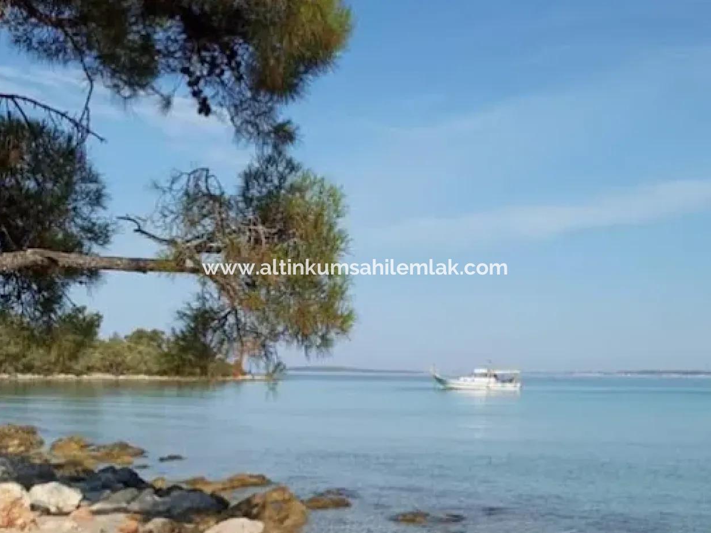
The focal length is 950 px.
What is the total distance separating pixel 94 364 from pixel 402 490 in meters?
48.3

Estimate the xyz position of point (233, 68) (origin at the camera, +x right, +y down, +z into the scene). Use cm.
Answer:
(-69, -111, 535)

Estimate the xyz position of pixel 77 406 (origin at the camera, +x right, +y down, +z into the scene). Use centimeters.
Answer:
(-1318, 665, 4512)

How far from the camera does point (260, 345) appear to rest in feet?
16.2

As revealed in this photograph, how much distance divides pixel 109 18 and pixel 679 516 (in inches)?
567

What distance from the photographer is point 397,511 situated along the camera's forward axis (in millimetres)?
15454

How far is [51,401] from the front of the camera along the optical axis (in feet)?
161

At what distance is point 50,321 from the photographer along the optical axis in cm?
632

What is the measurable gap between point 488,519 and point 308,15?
11712 mm

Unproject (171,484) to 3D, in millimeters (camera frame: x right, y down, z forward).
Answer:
(-3173, 3767, 16420)

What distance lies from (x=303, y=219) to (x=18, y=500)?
4419 millimetres

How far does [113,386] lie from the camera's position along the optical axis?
2876 inches

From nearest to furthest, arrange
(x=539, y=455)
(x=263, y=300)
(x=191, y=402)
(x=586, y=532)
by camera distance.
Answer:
(x=263, y=300) < (x=586, y=532) < (x=539, y=455) < (x=191, y=402)

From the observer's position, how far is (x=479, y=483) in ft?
64.5

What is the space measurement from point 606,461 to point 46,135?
22.0 meters

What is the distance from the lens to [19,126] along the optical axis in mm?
5561

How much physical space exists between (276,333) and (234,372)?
0.36 m

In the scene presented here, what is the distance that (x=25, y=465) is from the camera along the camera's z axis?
14786mm

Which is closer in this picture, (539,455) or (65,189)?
(65,189)

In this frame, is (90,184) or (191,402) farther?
(191,402)

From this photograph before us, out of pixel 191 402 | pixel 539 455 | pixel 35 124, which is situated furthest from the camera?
pixel 191 402

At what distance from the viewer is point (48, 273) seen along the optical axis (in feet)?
18.8

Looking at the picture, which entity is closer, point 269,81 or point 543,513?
point 269,81
